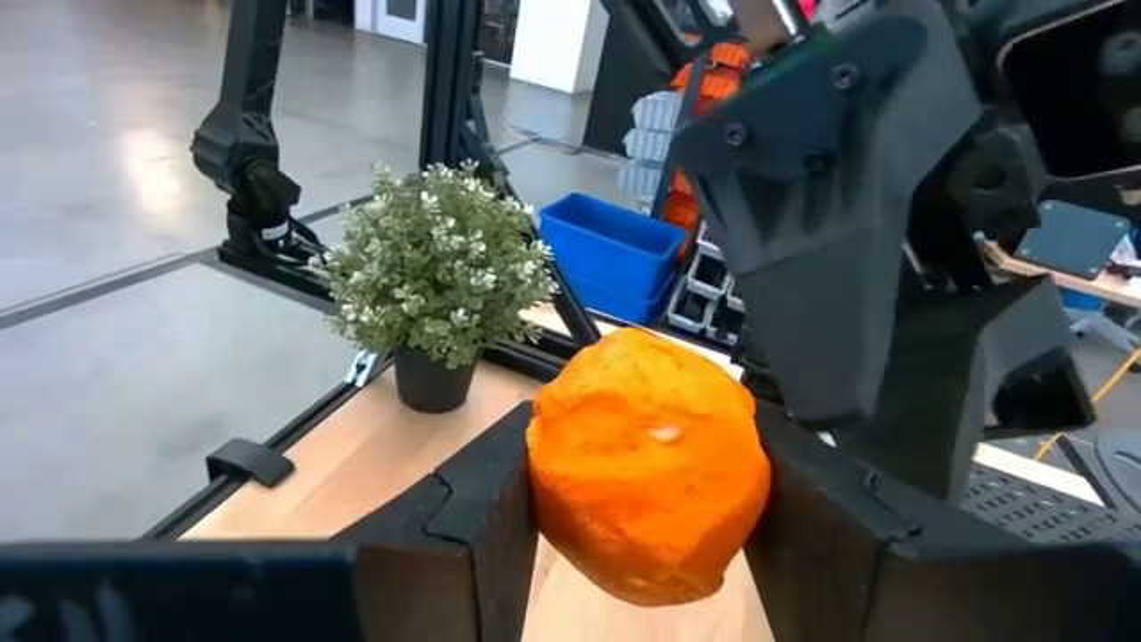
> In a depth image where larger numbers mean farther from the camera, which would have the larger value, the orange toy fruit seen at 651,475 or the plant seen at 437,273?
the plant
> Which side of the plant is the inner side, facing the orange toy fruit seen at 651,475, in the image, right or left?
right
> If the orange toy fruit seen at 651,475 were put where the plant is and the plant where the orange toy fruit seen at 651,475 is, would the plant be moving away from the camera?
no
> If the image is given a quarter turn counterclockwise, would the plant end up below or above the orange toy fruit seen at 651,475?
below
